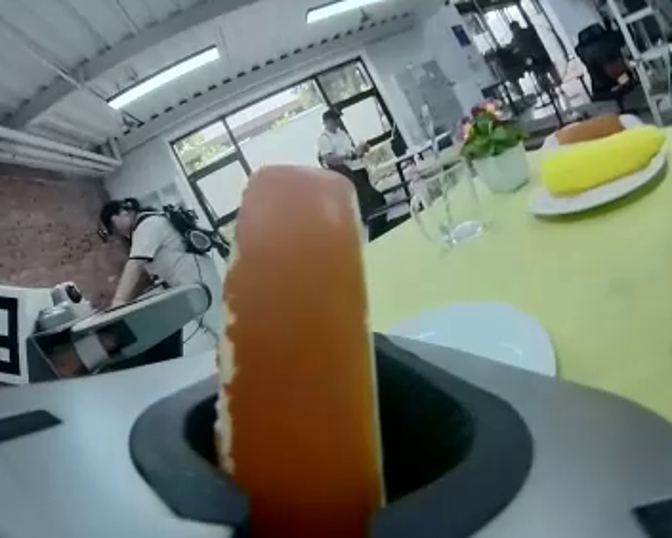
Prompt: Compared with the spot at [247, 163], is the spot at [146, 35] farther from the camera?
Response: No.

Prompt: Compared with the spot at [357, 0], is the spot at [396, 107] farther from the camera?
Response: Yes.

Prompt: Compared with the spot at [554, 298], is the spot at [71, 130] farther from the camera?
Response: Yes.

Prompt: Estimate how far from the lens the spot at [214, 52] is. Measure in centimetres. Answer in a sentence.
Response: Along the camera's viewing axis, the spot at [214, 52] is 206 cm out.

